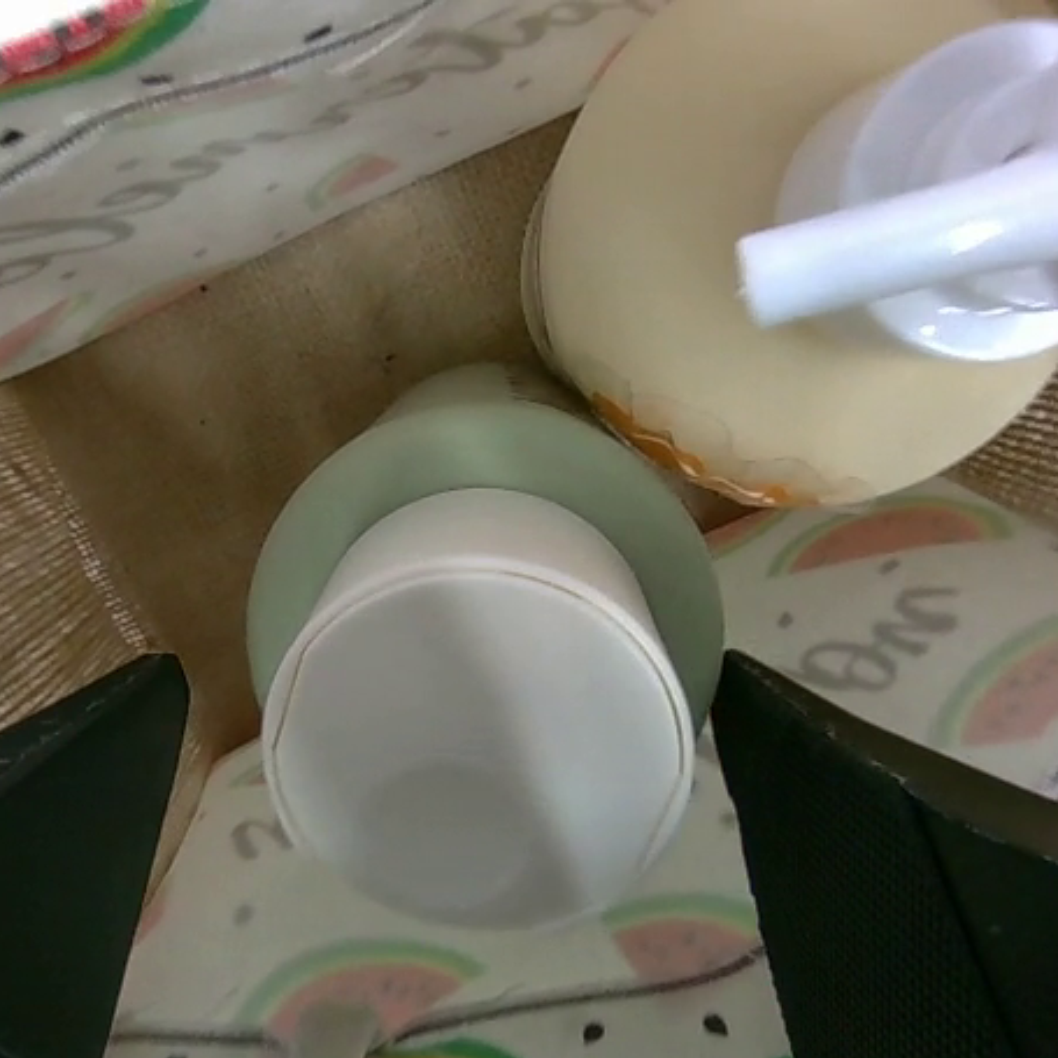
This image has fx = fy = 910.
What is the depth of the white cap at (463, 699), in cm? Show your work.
Actual size: about 4.5 cm
Edges: (314, 612), (674, 824)
Apparent size = sqrt((674 - 314)^2 + (824 - 612)^2) = 418 px
Distance = focal length * actual size / apparent size = 910 * 4.5 / 418 = 9.8 cm
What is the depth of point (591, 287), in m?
0.125
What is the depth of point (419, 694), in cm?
9.4
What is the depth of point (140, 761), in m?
0.130
